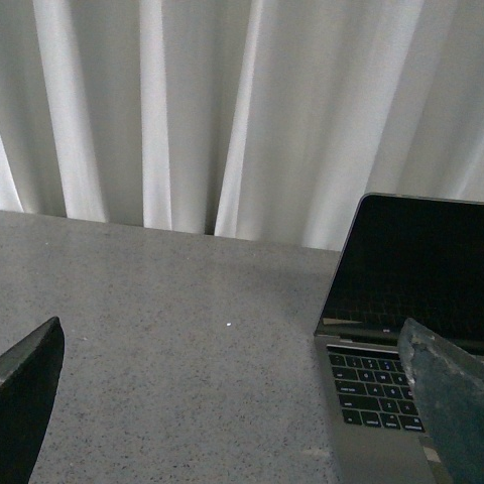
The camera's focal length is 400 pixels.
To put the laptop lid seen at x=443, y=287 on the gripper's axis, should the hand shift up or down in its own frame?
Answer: Down
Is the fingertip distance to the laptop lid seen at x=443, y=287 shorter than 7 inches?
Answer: No
